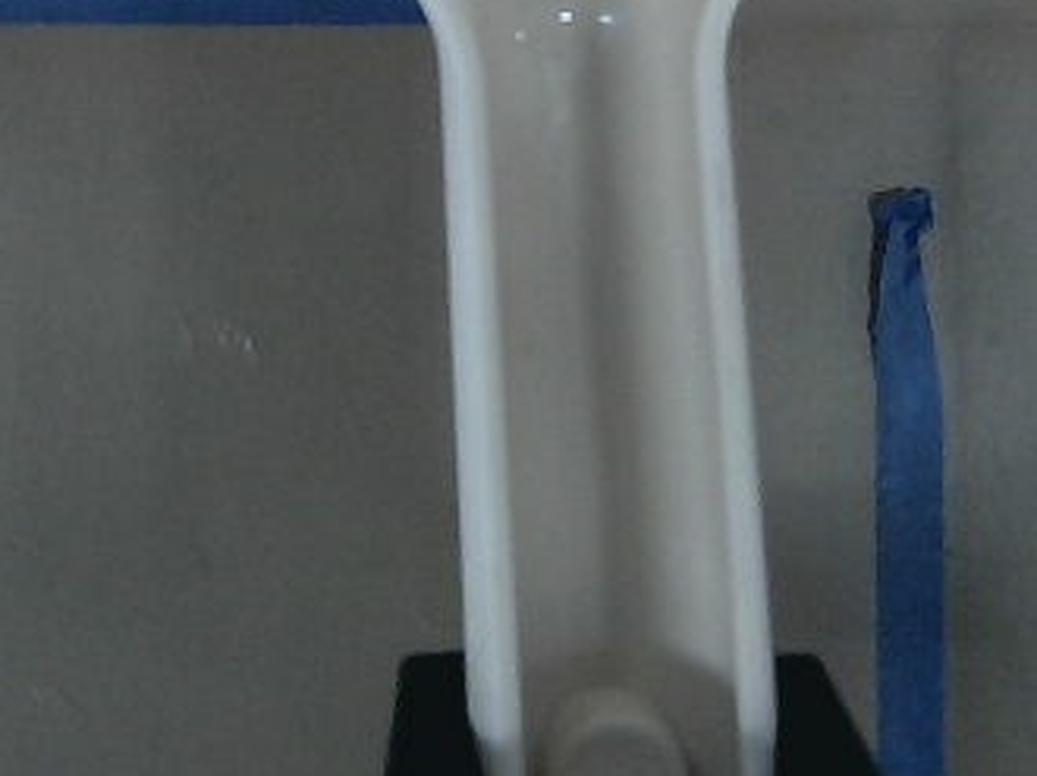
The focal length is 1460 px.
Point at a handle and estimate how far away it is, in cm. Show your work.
Location: (604, 435)
Opposite edges: (460, 470), (752, 458)
Span in pixels = √((752 − 460)² + (470 − 458)²) = 292 px
True span ≈ 2.9 cm
Distance = focal length × true span / span in pixels = 1460 × 2.9 / 292 = 14.5 cm
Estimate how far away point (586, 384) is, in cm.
15.6
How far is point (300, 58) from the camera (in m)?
0.219
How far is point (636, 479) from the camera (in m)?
0.151
